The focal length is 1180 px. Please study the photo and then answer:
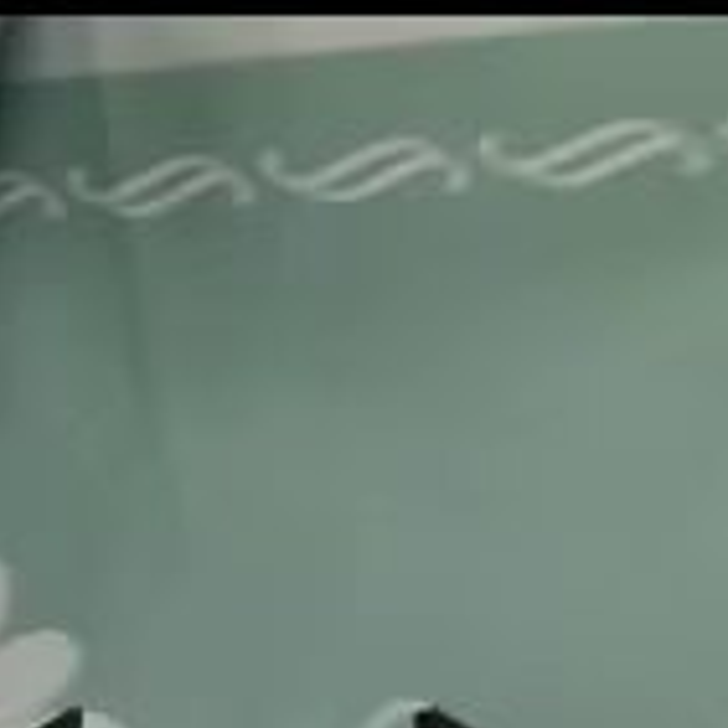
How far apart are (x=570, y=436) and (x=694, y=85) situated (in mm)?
55

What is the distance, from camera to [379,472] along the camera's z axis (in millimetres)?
203

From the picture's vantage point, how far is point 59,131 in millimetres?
205

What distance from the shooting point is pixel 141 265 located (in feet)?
0.677

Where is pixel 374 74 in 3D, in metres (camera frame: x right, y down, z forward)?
(0.001, -0.045, 0.195)

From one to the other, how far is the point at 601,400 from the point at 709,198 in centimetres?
3.3

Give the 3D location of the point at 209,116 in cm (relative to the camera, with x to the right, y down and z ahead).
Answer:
(-2.6, -4.1, 20.0)

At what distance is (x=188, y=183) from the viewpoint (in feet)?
0.665

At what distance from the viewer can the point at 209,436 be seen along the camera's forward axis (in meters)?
0.209

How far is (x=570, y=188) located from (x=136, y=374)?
7.9 centimetres

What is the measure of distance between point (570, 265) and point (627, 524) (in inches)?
1.66

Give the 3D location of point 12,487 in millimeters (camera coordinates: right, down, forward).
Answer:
(-67, 23, 219)

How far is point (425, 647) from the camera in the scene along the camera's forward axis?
205 mm

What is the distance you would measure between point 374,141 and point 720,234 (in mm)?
55

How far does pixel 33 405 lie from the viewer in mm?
215

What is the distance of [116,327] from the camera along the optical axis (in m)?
0.209

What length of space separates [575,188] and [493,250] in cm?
1.5

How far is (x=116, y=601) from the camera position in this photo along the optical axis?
0.218 metres
